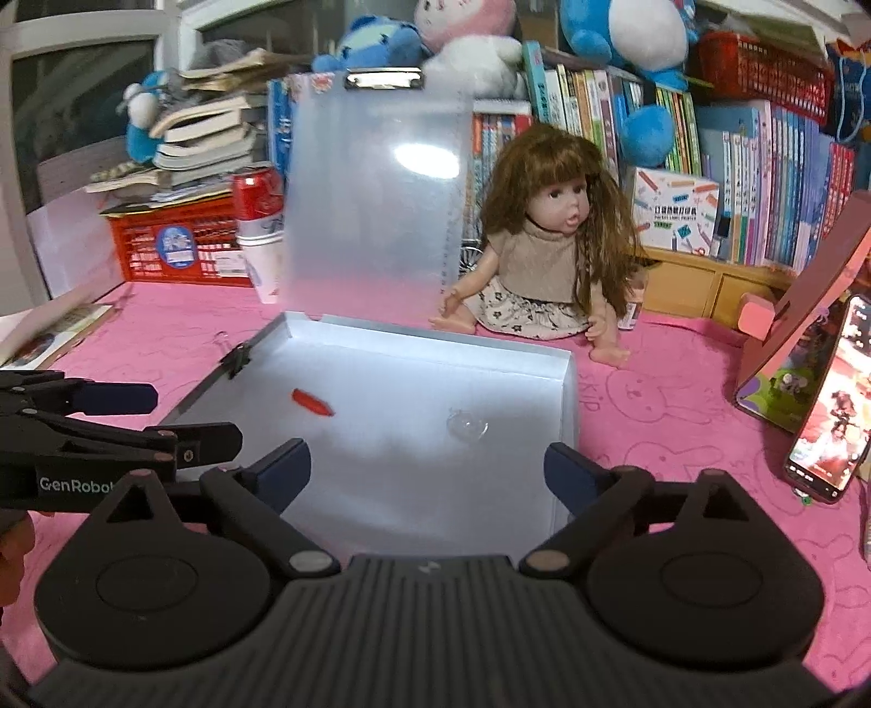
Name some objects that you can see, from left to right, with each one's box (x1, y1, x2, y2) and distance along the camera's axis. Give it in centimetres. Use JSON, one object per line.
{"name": "red plastic basket", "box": [107, 196, 252, 287], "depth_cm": 57.3}
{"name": "plush toy", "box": [118, 71, 164, 164], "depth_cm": 45.2}
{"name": "book", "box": [149, 93, 267, 139], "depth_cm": 42.5}
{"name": "book", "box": [163, 108, 267, 143], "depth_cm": 45.1}
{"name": "white shallow box", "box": [166, 75, 578, 562], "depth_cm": 30.7}
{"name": "red soda can", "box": [232, 166, 284, 237], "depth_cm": 43.1}
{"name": "white paper cup", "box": [237, 231, 284, 304], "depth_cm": 47.6}
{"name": "clear plastic object", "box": [282, 72, 472, 328], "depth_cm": 46.2}
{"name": "red chili pepper", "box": [291, 389, 334, 417], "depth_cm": 32.8}
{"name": "plush toy", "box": [311, 15, 430, 72], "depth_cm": 44.0}
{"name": "plush toy", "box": [414, 0, 516, 53], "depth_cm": 44.1}
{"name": "plush toy", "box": [423, 35, 527, 99], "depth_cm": 42.8}
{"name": "doll", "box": [430, 123, 638, 367], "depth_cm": 40.9}
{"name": "clear plastic object", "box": [447, 410, 489, 443], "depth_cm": 32.1}
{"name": "plush toy", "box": [560, 0, 697, 167], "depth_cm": 34.9}
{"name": "book", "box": [631, 168, 720, 257], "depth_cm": 41.5}

